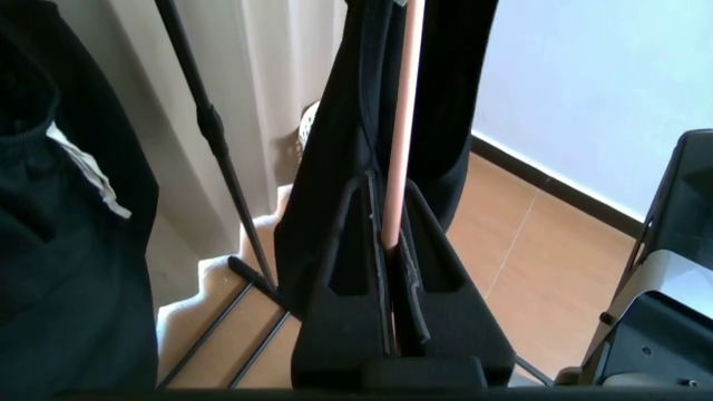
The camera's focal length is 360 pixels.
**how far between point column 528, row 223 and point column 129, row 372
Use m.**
Somewhere around 1.398 metres.

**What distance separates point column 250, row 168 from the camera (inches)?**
Around 41.8 inches.

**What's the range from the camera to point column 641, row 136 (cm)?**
Depth: 115.4 centimetres.

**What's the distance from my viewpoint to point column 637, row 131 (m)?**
It's roughly 1.153 metres from the lens.

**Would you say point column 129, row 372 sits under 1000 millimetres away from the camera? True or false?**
true

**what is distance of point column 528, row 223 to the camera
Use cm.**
Maybe 143.7 centimetres.

